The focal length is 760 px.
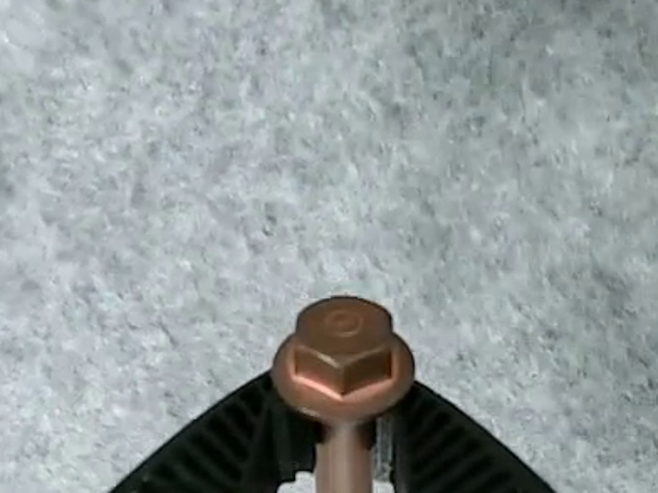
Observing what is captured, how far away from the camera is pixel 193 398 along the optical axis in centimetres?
22.9

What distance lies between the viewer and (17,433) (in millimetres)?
243

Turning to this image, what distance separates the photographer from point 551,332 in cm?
20.6

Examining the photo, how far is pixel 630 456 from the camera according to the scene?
0.691 feet

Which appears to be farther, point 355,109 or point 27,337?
point 27,337

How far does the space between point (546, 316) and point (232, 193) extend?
0.303 ft

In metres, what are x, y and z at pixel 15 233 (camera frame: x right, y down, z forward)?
(-0.090, -0.004, 0.225)

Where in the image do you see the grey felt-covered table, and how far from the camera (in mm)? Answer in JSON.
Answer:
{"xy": [653, 121], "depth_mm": 187}

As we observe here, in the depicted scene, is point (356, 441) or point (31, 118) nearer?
point (356, 441)

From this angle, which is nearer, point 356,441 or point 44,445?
point 356,441

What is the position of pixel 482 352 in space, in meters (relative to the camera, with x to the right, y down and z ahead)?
(0.043, 0.030, 0.211)

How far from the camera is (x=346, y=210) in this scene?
207mm

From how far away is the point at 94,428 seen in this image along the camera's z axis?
0.778 feet

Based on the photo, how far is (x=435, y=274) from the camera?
0.680 ft

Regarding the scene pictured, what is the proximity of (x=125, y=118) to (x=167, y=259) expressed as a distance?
0.040m

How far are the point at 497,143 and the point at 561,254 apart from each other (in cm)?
3.4

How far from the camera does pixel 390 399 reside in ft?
0.372

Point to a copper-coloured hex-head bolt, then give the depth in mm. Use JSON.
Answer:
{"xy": [343, 374], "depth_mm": 110}

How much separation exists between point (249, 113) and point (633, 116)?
9.8 centimetres
